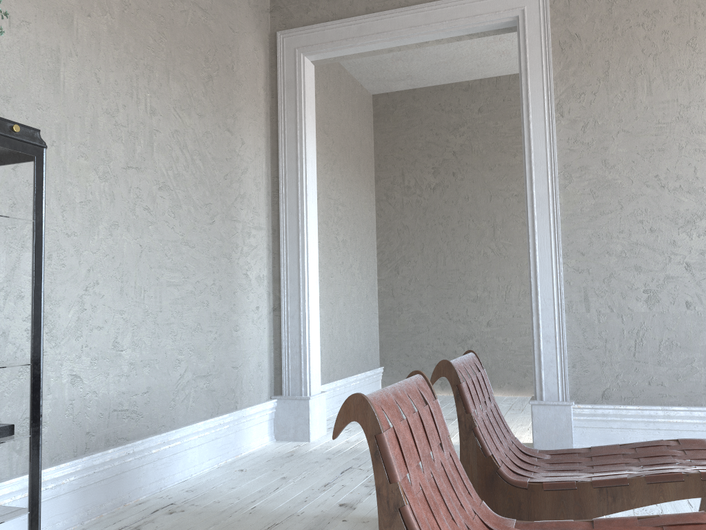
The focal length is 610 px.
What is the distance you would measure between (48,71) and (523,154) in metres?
2.69

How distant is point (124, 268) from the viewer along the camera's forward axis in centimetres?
301

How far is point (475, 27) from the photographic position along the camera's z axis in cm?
409

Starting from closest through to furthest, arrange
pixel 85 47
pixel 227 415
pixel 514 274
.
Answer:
pixel 85 47
pixel 227 415
pixel 514 274

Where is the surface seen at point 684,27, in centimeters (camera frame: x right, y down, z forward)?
(183, -143, 367)

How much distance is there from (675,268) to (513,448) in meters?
1.90

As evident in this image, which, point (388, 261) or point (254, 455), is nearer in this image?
point (254, 455)

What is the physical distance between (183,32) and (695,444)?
333 cm

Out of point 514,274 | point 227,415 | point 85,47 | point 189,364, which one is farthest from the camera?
point 514,274

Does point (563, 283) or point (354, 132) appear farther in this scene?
point (354, 132)

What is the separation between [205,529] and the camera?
2.54 metres

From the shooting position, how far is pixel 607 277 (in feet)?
12.2

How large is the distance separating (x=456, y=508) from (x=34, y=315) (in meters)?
1.31

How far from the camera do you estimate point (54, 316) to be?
8.53ft

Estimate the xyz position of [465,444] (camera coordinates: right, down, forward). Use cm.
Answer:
(29, 61, 207)

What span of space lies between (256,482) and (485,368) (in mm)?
3471

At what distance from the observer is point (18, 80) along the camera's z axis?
2.49 metres

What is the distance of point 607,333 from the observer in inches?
145

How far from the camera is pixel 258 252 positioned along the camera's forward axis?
14.0ft

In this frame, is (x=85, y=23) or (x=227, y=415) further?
(x=227, y=415)

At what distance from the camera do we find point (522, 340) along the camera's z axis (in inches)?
242

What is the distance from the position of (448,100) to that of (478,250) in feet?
5.42

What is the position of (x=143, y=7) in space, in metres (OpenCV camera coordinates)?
(-1.25, -1.36, 3.24)
